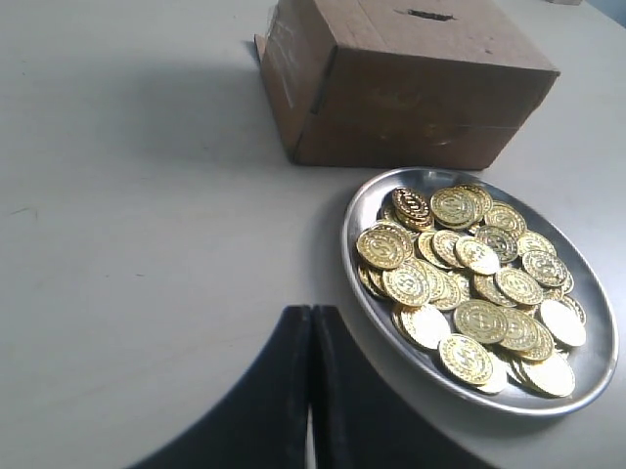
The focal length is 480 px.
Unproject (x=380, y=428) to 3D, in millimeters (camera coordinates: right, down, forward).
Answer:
(10, 30, 68)

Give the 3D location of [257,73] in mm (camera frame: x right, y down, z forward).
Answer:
(-51, -131, 456)

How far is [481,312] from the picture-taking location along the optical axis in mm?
319

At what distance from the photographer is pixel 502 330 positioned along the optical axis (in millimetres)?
309

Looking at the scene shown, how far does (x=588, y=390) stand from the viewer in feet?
0.953

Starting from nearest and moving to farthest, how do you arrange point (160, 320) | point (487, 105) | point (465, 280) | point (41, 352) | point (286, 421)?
point (286, 421), point (41, 352), point (160, 320), point (465, 280), point (487, 105)

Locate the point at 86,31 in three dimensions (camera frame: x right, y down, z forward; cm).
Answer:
(-19.7, -15.9, 42.7)

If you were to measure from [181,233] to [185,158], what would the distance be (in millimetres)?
71

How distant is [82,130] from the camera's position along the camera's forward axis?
0.343m

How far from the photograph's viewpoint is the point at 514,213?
398 mm

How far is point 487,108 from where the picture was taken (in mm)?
386

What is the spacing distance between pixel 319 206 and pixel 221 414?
11.37 inches

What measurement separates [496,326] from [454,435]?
80 mm

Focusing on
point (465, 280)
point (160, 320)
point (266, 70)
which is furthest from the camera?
point (266, 70)

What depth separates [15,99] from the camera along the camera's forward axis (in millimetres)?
347

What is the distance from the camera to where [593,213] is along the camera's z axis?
0.448 metres

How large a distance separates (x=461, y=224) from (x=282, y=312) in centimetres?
16.8

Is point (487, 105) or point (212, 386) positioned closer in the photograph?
point (212, 386)

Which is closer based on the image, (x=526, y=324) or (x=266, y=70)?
(x=526, y=324)

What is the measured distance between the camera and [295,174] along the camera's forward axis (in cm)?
37.4

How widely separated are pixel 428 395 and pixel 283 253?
12.2cm

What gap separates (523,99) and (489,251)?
0.128 m

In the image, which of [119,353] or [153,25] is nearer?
[119,353]
